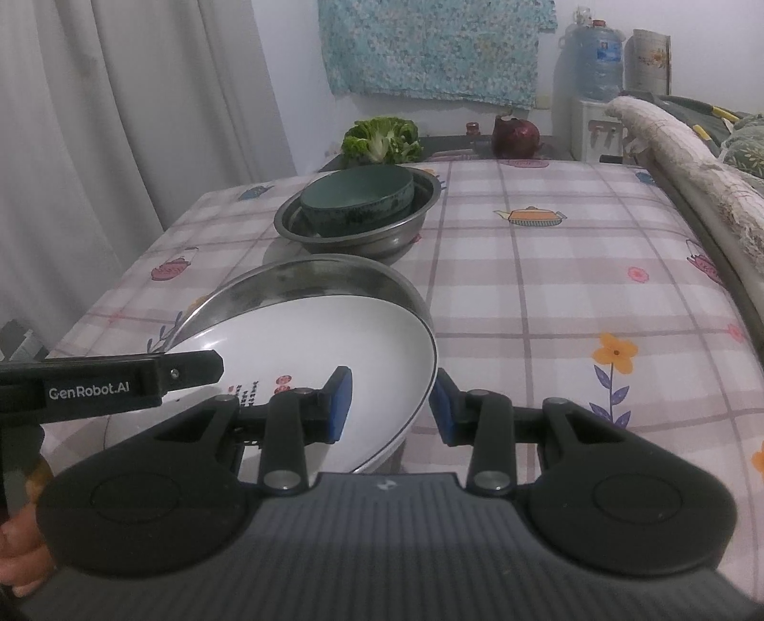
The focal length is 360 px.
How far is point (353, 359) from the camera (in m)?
0.177
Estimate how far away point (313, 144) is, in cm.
187.4
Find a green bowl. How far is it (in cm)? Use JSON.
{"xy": [348, 201], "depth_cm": 32.0}
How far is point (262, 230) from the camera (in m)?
0.438
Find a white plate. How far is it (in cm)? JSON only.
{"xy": [292, 343], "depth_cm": 19.8}
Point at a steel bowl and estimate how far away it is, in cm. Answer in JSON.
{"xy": [380, 242], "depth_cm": 30.6}
